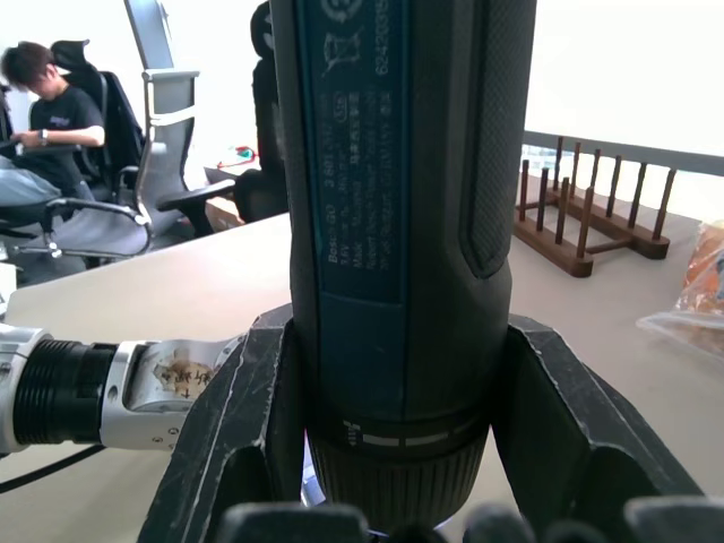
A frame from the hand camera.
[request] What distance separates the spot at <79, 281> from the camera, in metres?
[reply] Approx. 0.587 metres.
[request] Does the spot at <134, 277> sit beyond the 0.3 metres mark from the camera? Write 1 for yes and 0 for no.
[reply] 1
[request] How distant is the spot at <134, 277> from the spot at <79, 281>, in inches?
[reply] Approx. 2.9 inches.
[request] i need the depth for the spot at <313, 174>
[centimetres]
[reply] Approx. 6.2 centimetres.
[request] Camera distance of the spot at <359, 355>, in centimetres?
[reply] Approx. 6.9 centimetres.
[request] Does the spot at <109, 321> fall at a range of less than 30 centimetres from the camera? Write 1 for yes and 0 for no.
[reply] 0
